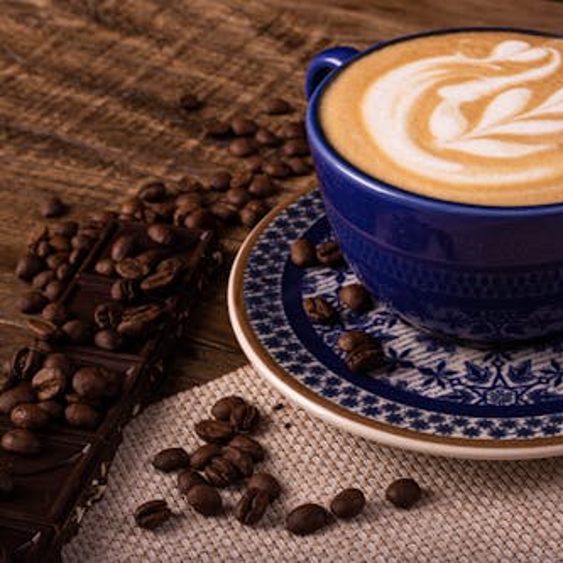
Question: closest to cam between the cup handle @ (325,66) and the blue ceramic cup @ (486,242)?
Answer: the blue ceramic cup

